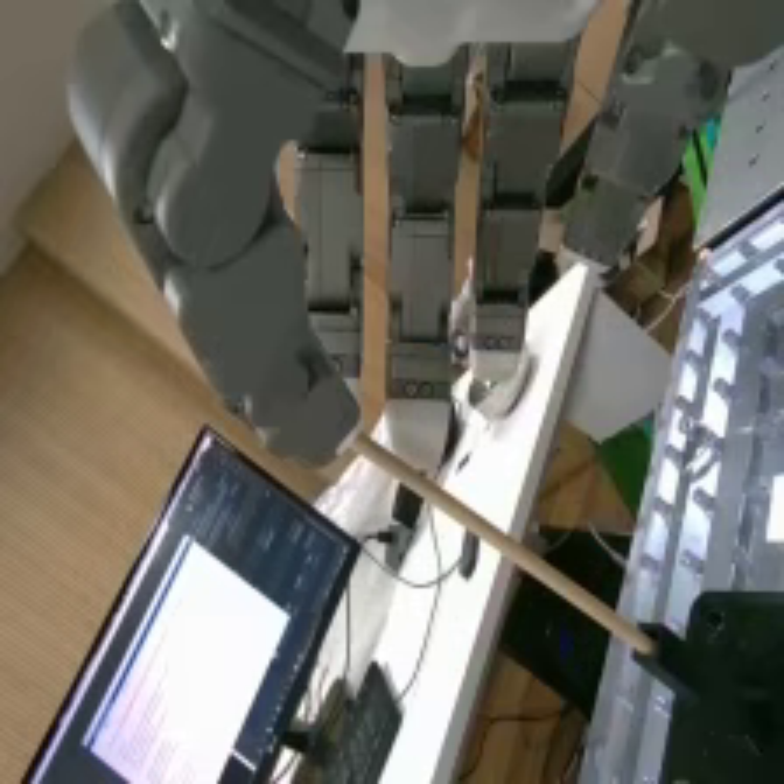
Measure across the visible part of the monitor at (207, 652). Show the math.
Real size ≈ 32.4 cm
Endpoints: (115, 606), (299, 699)
Size in pixels = sqrt((299 - 115)^2 + (699 - 606)^2) = 206 px
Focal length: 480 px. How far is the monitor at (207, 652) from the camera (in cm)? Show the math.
Distance = focal length * real size / size in pixels = 480 * 32.4 / 206 = 75.5 cm
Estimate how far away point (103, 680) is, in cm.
75.8
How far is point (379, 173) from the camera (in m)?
3.118
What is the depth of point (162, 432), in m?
2.408
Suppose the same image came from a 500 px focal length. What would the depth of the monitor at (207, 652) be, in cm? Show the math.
Distance = focal length * real size / size in pixels = 500 * 32.4 / 206 = 78.6 cm
